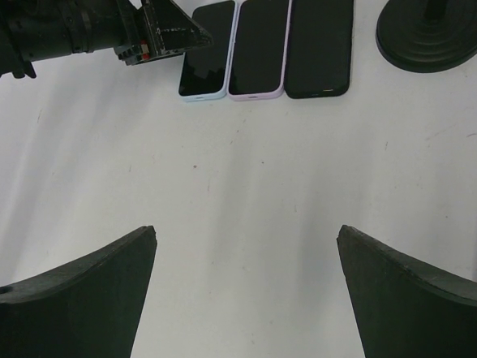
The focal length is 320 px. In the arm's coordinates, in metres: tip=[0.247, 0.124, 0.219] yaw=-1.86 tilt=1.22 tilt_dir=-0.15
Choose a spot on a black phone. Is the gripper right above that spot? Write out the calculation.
Black phone: at (321, 23)
Spot straight below the gripper: (318, 267)
Gap right in the picture ≈ 0.030 m
Gap up in the picture ≈ 0.286 m
Picture right, in the arm's axes = (cos(yaw), sin(yaw)) = (cos(-1.86), sin(-1.86)) = (-0.285, -0.958)
Picture up, in the arm's axes = (-sin(yaw), cos(yaw)) = (0.958, -0.285)
Move = gap right * picture right + gap up * picture up = 0.030 * (-0.285, -0.958) + 0.286 * (0.958, -0.285) = (0.265, -0.110) m
New position = tip + move = (0.247, 0.124) + (0.265, -0.110) = (0.512, 0.014) m
Length of the move = sqrt(0.265^2 + (-0.110)^2) = 0.287 m
Lined up (within 0.02 m)? 0.287 >= 0.02, so no
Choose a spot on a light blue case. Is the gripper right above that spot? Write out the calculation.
Light blue case: at (209, 97)
Spot straight below the gripper: (318, 267)
Gap right in the picture ≈ -0.125 m
Gap up in the picture ≈ 0.226 m
Picture right, in the arm's axes = (cos(yaw), sin(yaw)) = (cos(-1.86), sin(-1.86)) = (-0.285, -0.958)
Picture up, in the arm's axes = (-sin(yaw), cos(yaw)) = (0.958, -0.285)
Move = gap right * picture right + gap up * picture up = -0.125 * (-0.285, -0.958) + 0.226 * (0.958, -0.285) = (0.252, 0.055) m
New position = tip + move = (0.247, 0.124) + (0.252, 0.055) = (0.499, 0.179) m
Length of the move = sqrt(0.252^2 + 0.055^2) = 0.258 m
Lined up (within 0.02 m)? 0.258 >= 0.02, so no
